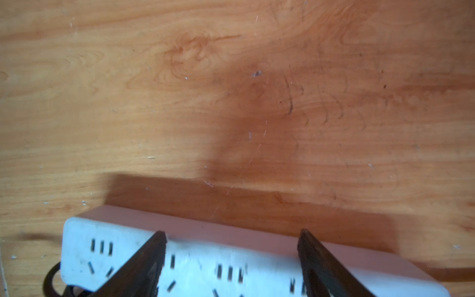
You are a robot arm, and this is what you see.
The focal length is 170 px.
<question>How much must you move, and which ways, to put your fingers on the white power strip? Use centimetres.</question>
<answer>left 0.6 cm; down 1.2 cm; back 0.4 cm</answer>
